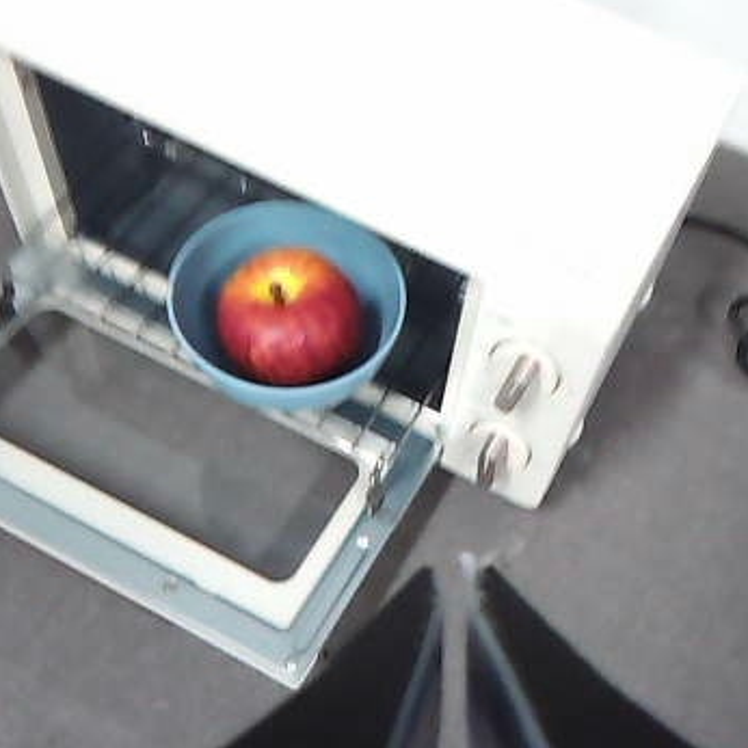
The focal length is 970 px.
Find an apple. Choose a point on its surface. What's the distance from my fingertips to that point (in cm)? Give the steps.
Where the fingertips would meet: pixel (462, 589), depth ≈ 13.4 cm
Apple: pixel (288, 316), depth ≈ 47.5 cm
Forward = object depth - fingertip depth = 47.5 - 13.4 = 34.1 cm
Right of the fingertips ≈ -8.5 cm
Down from the fingertips ≈ -6.7 cm
Total distance = √(forward² + right² + down²) = √(34.1² + (-8.5)² + (-6.7)²) = 35.8 cm
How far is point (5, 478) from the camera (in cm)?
51.8
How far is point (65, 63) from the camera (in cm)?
46.5
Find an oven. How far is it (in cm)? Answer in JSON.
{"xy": [197, 52], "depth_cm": 48.3}
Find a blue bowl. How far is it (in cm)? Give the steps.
Location: (251, 230)
Edge pixels: (169, 305), (405, 305)
Apparent size = 405 - 169 = 236 px
True size ≈ 11.8 cm
Depth = focal length × true size / apparent size = 970 × 11.8 / 236 = 48.5 cm
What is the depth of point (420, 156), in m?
0.466
